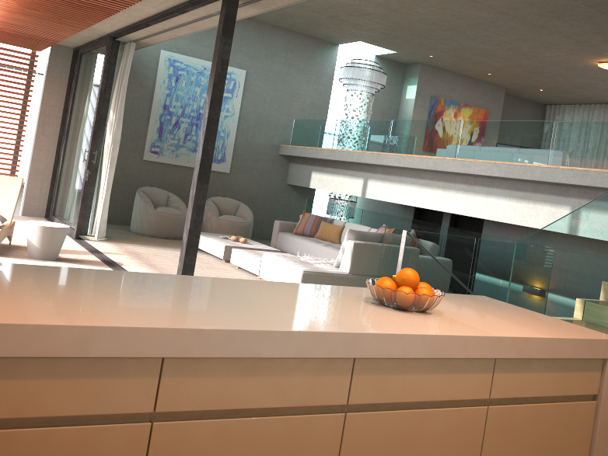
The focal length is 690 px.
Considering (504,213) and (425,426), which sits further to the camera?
(504,213)

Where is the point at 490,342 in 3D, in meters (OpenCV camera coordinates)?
(0.65, 0.40, 2.42)

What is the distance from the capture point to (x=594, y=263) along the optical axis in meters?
5.92

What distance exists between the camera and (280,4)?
639 centimetres

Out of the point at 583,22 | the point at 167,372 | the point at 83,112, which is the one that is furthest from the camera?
the point at 83,112

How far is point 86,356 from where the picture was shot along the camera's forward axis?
1.74 m

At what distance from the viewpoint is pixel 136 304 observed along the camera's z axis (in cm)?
205

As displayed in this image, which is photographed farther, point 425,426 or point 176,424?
point 425,426

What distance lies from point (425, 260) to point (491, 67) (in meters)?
7.75

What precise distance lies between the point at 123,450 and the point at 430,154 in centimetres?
885

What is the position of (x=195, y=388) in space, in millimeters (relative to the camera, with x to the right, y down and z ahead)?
(-291, 429, 1915)

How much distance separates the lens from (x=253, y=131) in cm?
1366

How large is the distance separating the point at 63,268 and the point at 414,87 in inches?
524

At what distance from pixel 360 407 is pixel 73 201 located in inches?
351

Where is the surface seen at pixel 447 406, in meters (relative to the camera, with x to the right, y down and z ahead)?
(0.50, 0.61, 2.42)

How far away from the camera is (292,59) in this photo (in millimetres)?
13863

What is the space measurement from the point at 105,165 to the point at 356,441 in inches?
346

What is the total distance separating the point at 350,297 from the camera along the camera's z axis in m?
2.77

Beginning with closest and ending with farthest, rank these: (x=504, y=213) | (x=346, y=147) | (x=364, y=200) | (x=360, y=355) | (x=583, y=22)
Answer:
1. (x=360, y=355)
2. (x=504, y=213)
3. (x=583, y=22)
4. (x=346, y=147)
5. (x=364, y=200)

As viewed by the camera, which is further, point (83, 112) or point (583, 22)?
point (83, 112)

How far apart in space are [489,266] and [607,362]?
5.56m

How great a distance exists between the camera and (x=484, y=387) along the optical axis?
246 centimetres

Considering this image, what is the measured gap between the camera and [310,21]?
1263 cm
